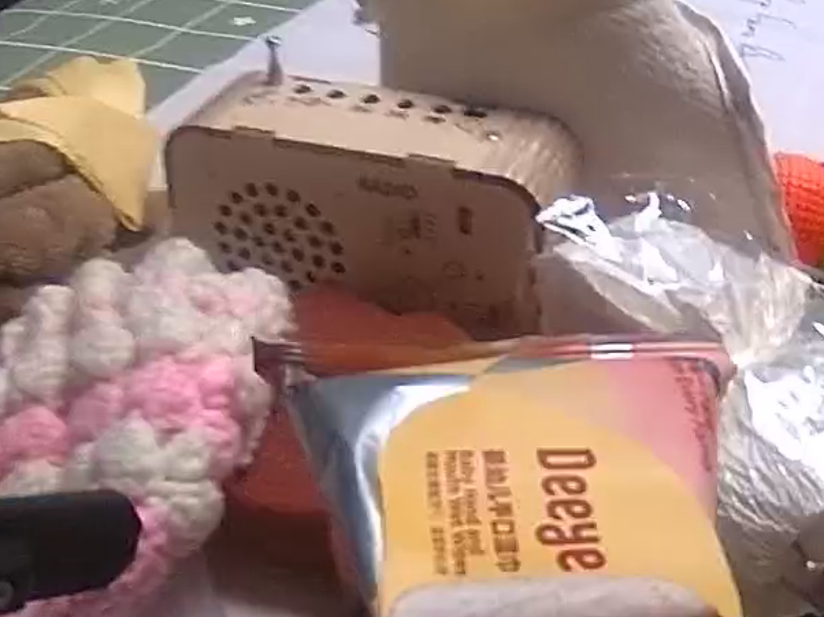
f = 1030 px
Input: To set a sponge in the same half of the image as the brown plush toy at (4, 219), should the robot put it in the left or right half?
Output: left
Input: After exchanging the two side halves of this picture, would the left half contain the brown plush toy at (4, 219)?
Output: no
